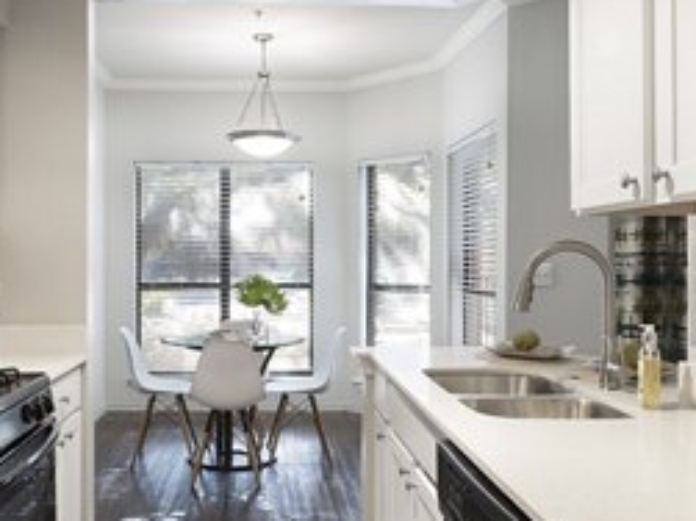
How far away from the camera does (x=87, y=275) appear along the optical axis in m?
3.28

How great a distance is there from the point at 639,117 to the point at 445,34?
3.61 meters

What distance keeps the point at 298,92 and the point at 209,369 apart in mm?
2873

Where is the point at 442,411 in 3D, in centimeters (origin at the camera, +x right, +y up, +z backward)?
(21, -35, -198)

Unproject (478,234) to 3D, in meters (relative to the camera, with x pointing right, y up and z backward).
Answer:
(0.78, 0.16, -5.29)

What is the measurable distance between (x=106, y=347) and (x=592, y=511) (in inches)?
217

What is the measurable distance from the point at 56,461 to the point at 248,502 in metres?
1.76

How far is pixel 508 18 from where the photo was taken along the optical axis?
4388 millimetres

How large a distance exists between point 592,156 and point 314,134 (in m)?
4.65

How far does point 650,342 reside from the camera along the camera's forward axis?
2134 millimetres

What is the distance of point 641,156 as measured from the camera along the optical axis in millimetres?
1811

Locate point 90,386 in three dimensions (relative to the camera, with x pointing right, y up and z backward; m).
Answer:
(-1.02, -0.50, -3.22)

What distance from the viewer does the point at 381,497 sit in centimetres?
304

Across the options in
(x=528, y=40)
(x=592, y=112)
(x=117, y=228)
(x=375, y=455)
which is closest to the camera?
(x=592, y=112)

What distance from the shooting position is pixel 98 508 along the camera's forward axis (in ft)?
13.5

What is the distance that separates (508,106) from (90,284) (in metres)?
2.31

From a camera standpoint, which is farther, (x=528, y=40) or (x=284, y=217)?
(x=284, y=217)

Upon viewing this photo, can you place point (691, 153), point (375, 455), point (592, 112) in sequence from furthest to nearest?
point (375, 455) → point (592, 112) → point (691, 153)

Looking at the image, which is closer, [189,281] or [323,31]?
[323,31]

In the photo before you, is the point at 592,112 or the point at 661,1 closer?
the point at 661,1

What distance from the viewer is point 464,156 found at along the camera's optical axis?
5531mm

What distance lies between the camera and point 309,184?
21.7 ft

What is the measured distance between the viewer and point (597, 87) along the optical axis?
205 cm
